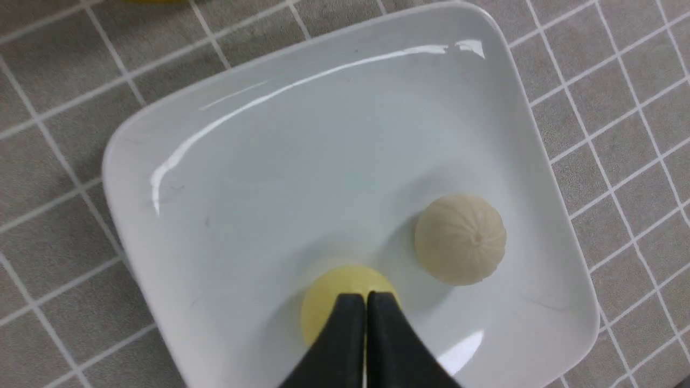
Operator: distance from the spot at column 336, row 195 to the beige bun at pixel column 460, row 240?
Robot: approximately 7cm
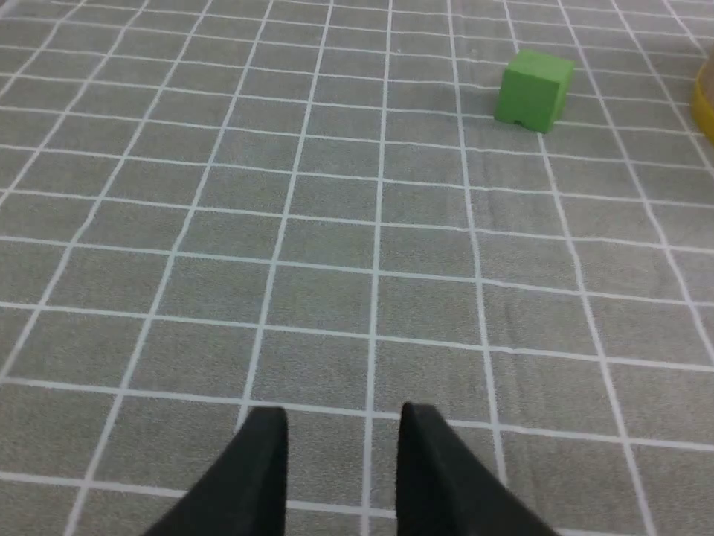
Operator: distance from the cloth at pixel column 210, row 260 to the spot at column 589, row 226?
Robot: approximately 20cm
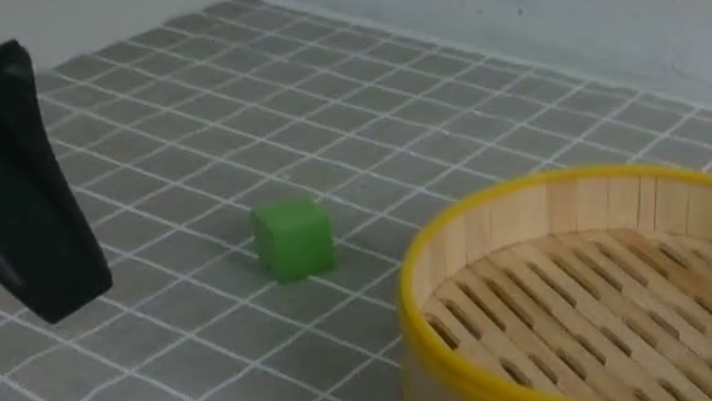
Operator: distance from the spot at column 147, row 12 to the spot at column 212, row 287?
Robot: approximately 51cm
